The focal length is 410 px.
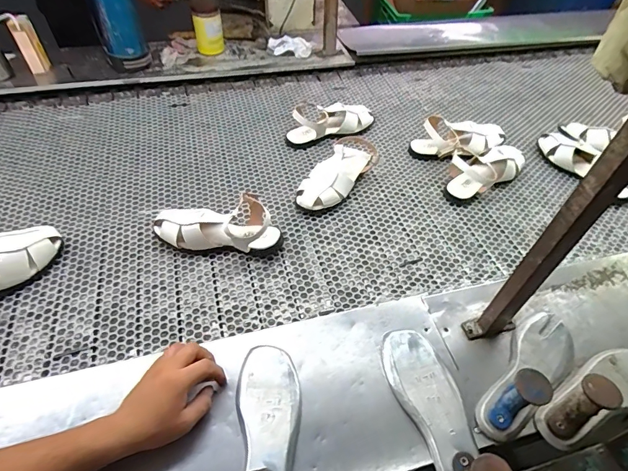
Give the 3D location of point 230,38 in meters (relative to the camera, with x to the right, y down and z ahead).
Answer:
(-0.292, -0.687, 1.423)

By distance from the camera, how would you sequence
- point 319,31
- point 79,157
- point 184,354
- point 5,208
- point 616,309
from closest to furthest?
1. point 184,354
2. point 616,309
3. point 5,208
4. point 79,157
5. point 319,31

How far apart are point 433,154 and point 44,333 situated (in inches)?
35.31

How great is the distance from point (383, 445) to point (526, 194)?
0.695 m

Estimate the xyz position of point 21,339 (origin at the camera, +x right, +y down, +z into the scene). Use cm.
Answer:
(-48.0, 17.1, 67.2)

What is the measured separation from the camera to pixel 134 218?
0.884m

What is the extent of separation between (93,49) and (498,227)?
4.354 ft

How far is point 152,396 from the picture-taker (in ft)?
1.687

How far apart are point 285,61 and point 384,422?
113.4 cm

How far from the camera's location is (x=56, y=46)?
134.9 cm

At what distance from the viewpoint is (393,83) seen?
1317 millimetres

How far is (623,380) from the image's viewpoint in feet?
2.026

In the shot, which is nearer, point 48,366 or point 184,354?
point 184,354

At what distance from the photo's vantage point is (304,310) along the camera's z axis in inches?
28.16

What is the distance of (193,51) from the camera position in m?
1.345

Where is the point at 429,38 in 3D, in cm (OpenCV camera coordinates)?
(43.2, -73.8, 152.7)

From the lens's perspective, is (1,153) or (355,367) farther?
(1,153)

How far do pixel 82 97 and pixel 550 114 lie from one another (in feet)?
4.621

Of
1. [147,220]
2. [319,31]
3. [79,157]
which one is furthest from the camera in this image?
[319,31]

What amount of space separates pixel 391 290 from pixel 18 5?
1.373 metres

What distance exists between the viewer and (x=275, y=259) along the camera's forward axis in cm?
78.6

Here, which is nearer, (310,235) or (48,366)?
(48,366)

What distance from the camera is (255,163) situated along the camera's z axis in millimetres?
1009
